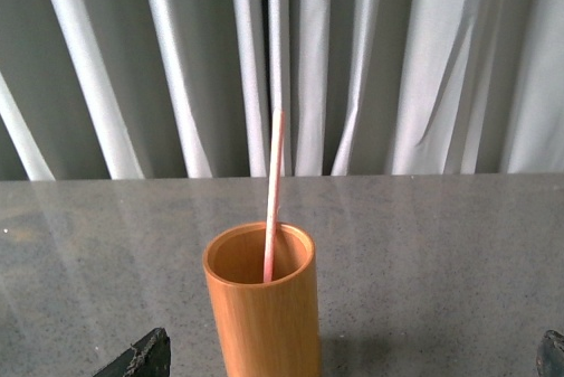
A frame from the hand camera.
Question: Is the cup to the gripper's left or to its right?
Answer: left

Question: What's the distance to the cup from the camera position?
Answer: It's about 302 mm away.

